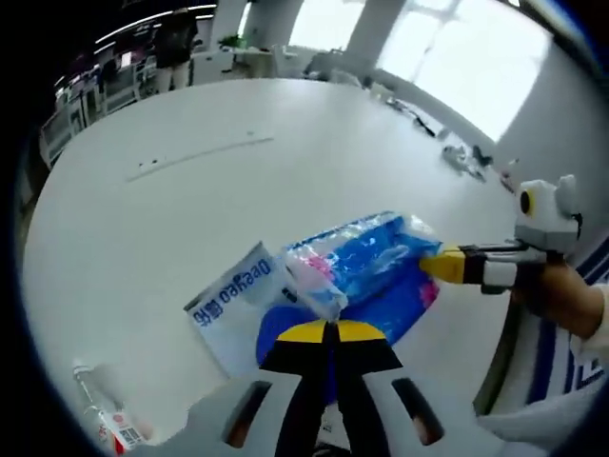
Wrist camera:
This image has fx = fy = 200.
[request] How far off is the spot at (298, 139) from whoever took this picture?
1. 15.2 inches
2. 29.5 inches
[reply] 1
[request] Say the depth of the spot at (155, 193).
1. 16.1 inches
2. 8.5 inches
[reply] 2
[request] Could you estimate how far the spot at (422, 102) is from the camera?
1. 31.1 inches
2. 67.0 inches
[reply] 2
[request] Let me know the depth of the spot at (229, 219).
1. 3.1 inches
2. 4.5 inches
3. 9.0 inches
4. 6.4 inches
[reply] 3
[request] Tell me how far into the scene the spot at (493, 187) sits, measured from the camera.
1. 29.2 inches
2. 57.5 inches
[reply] 1
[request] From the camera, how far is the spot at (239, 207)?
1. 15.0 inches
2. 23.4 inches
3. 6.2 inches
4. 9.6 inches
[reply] 4
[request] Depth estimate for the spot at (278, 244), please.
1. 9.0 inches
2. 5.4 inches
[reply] 1
